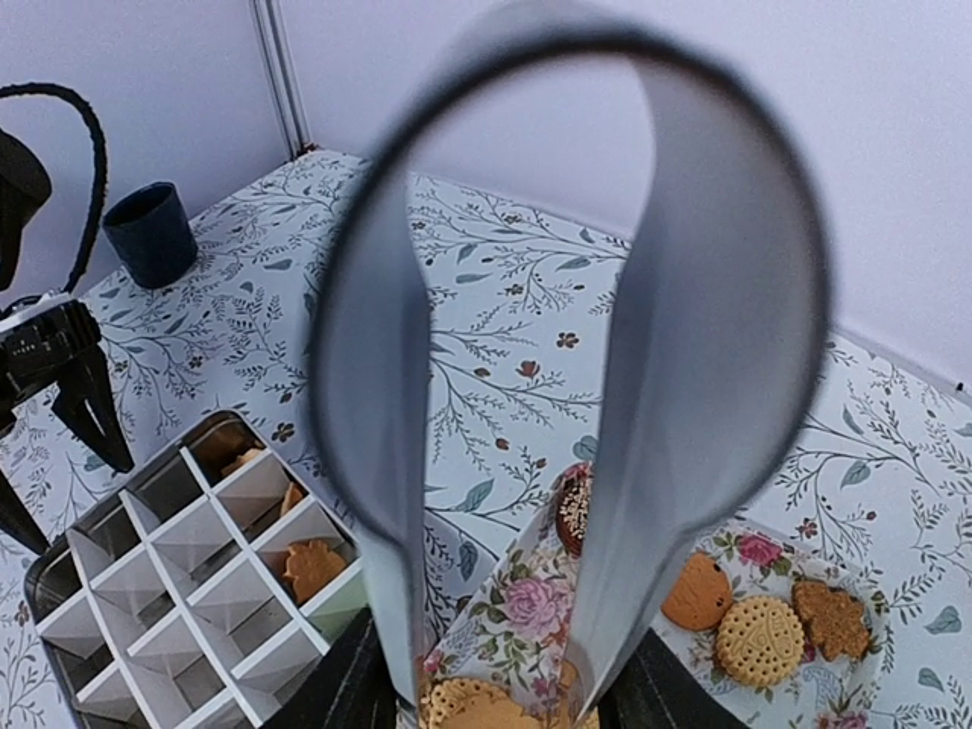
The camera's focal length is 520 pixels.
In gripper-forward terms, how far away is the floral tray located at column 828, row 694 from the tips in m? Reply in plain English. 0.034 m forward.
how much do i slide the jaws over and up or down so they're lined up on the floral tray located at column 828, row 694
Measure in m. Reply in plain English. About 0.174 m right and 0.147 m down.
